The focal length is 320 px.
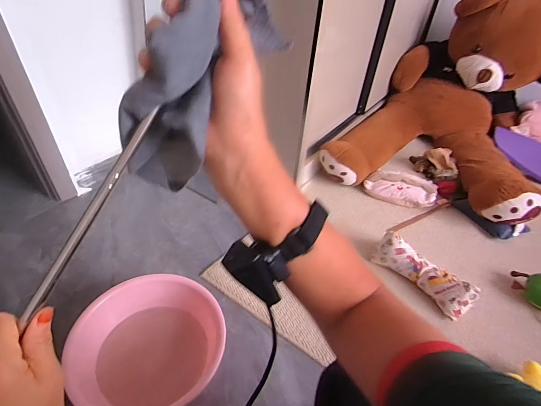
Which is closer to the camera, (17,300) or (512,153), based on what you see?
(17,300)

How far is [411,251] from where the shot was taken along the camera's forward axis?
108.5 centimetres

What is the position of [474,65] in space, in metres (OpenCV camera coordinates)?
(1.153, -0.778, 1.922)

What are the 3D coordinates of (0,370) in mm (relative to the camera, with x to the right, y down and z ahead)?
(-193, 120, 215)

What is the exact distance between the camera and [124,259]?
42.16 inches

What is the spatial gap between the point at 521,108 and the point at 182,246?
2.273 m

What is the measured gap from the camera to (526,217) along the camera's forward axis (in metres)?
1.273

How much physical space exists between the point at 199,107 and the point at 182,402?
0.705 meters

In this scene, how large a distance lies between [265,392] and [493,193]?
1108 millimetres

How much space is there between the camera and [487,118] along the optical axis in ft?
6.306

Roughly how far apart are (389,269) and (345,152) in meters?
0.535

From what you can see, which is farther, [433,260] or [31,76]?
[433,260]

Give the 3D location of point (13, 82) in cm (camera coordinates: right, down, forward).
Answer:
(-82.6, -38.8, 100.3)

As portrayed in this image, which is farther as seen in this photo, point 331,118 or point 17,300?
point 331,118

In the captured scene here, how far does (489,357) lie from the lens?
3.102 ft

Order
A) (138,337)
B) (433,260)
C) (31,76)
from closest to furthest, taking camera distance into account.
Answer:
(138,337) → (31,76) → (433,260)

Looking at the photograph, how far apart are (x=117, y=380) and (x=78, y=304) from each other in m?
0.275

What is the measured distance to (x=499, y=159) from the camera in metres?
1.591

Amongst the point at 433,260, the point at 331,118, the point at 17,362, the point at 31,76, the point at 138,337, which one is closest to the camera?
the point at 17,362

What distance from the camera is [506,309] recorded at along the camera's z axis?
106.1cm

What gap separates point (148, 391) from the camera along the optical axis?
0.774m

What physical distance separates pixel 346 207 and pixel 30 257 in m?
1.189

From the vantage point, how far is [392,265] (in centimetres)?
109.5
